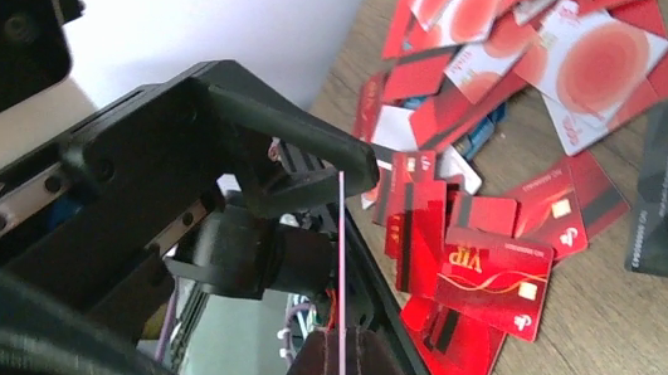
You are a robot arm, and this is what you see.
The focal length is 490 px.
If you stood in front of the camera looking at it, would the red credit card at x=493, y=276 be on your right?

No.

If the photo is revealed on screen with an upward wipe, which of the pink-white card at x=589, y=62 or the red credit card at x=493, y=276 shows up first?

The red credit card.

